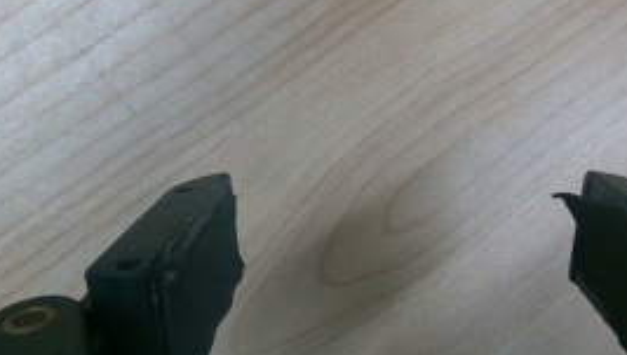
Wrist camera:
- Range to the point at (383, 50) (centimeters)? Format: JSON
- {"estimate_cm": 14.0}
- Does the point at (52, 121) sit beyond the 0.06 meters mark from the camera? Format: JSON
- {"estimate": true}
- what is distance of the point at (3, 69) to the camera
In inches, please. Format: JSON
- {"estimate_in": 5.5}
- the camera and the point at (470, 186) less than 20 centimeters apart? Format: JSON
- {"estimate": true}
